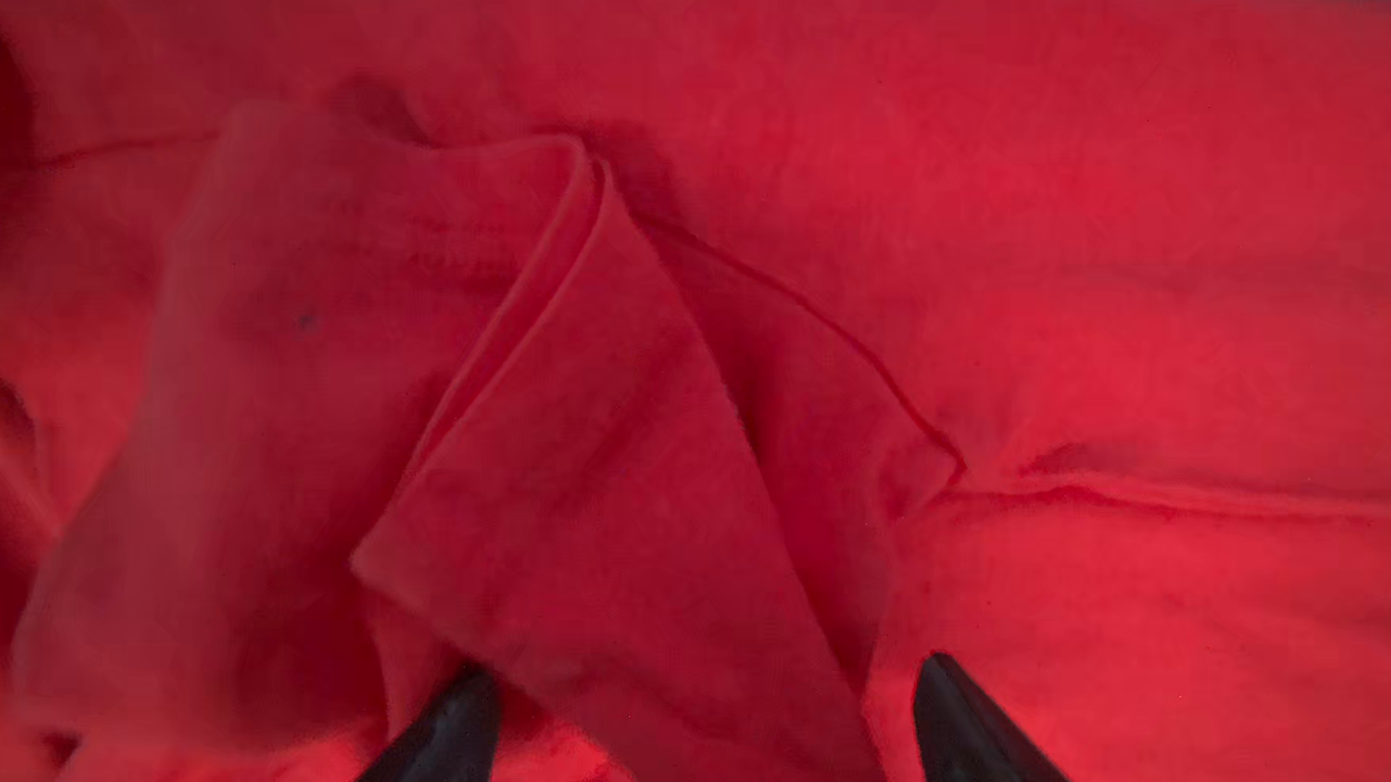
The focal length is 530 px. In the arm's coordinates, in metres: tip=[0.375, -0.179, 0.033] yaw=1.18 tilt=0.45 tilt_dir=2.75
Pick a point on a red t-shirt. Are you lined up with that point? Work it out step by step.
Red t-shirt: at (1015, 270)
Where the gripper would land: (697, 613)
Offset right in the picture ≈ 0.063 m
Offset up in the picture ≈ 0.065 m
Picture right, in the arm's axes = (cos(yaw), sin(yaw)) = (cos(1.18), sin(1.18)) = (0.381, 0.925)
Picture up, in the arm's axes = (-sin(yaw), cos(yaw)) = (-0.925, 0.381)
Move = offset right × picture right + offset up × picture up = 0.063 × (0.381, 0.925) + 0.065 × (-0.925, 0.381) = (-0.036, 0.083) m
Target = tip + move = (0.375, -0.179) + (-0.036, 0.083) = (0.339, -0.096) m
Distance to move = √((-0.036)² + 0.083²) = 0.090 m
Lined up (within 0.02 m)? 0.090 ≥ 0.02, so no
